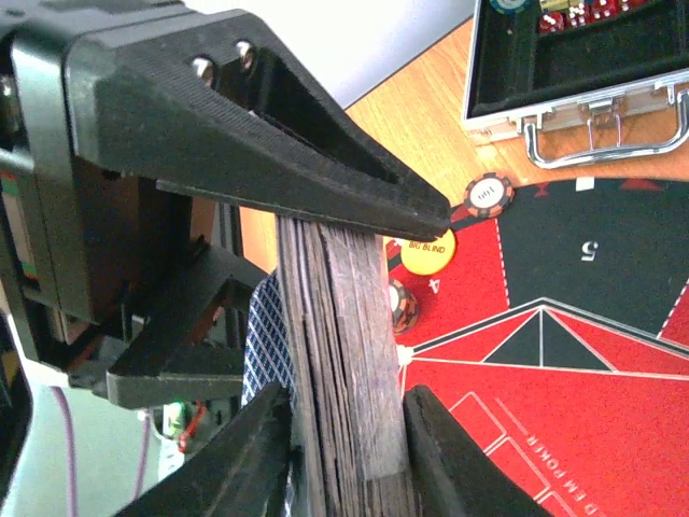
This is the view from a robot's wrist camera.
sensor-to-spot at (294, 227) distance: 9 centimeters
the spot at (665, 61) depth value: 27 centimeters
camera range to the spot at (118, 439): 51 centimeters
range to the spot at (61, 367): 12 centimeters
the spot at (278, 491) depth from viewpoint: 9 centimeters
